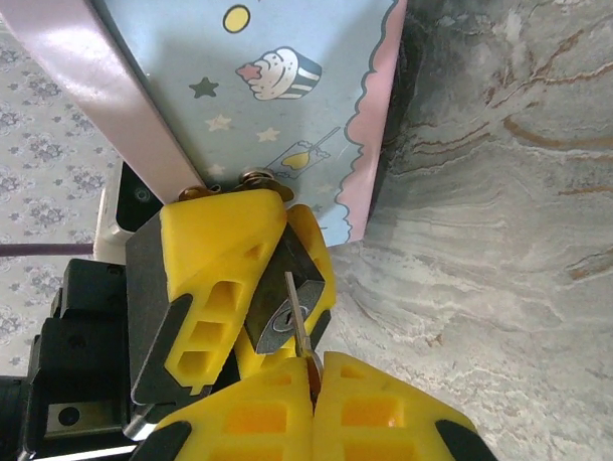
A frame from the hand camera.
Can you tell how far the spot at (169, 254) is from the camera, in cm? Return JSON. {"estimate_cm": 11.1}
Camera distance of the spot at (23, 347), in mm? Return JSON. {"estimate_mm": 616}
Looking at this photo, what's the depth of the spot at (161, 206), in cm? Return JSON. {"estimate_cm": 18.8}
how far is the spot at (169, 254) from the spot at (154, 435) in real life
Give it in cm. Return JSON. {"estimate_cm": 5.8}
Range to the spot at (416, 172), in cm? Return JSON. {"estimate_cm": 16.5}
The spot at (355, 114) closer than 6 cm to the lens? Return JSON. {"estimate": false}
